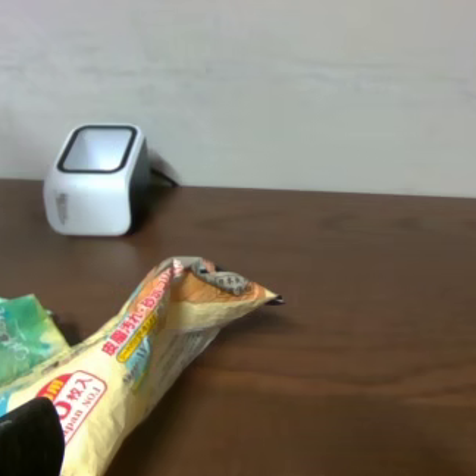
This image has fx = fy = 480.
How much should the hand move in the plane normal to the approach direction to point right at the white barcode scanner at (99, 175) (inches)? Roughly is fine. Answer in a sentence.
The in-plane displacement from the gripper axis to the white barcode scanner at (99, 175) amounts to 8 inches to the left and 2 inches down.
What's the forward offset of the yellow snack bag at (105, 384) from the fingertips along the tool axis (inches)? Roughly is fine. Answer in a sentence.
Ignoring sideways offset, the yellow snack bag at (105, 384) is ahead of the fingertips along the gripper's axis by 5 inches.
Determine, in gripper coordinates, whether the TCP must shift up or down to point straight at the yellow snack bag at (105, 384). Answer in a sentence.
In the tool frame, the vertical direction toward the yellow snack bag at (105, 384) is down.
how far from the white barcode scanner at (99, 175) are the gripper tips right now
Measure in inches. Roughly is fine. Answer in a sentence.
The gap between the jaw tips and the white barcode scanner at (99, 175) is about 17 inches.
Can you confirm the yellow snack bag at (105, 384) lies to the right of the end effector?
no
